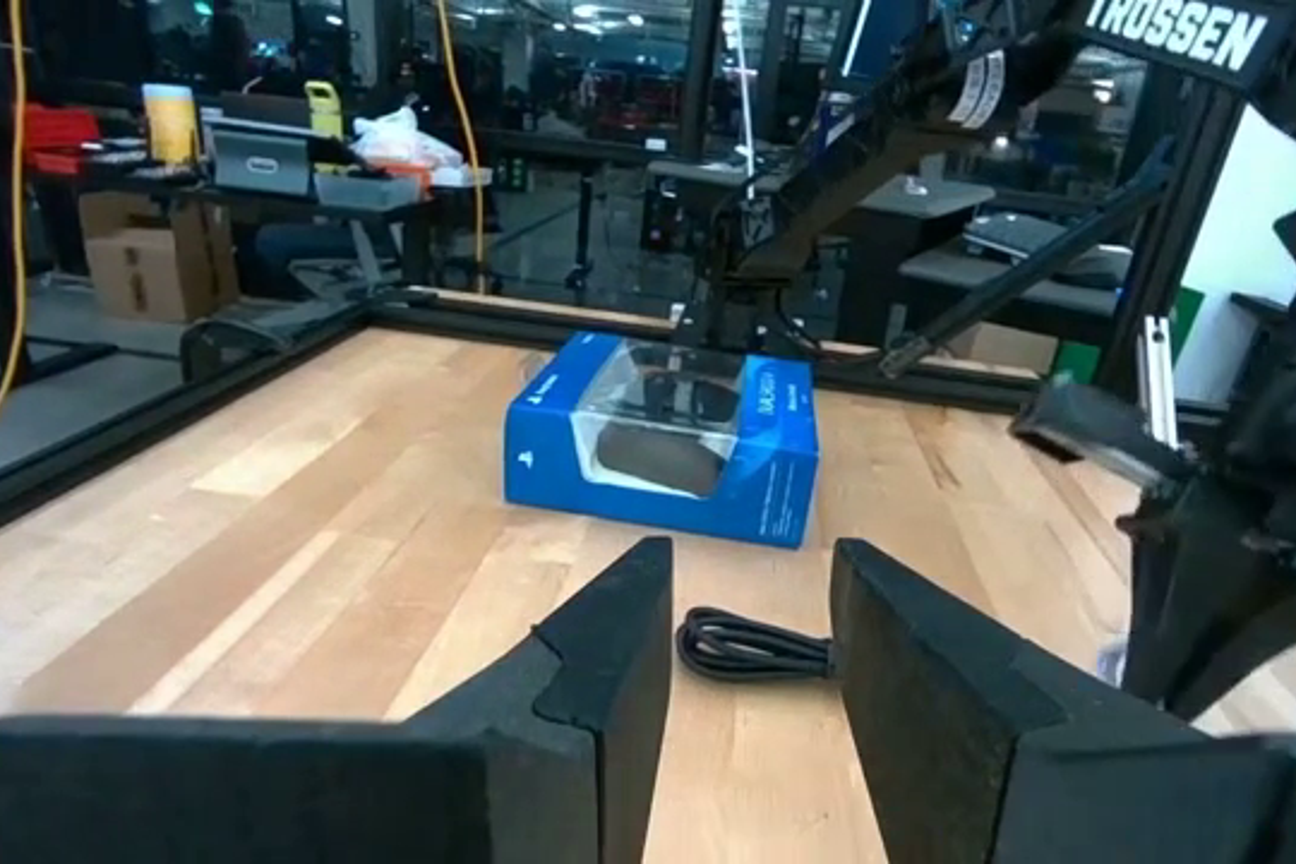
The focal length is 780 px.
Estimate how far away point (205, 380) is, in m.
0.568
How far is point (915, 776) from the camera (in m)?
0.076
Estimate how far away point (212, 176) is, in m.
2.003
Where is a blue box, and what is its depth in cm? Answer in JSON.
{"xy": [661, 433], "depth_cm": 45.5}
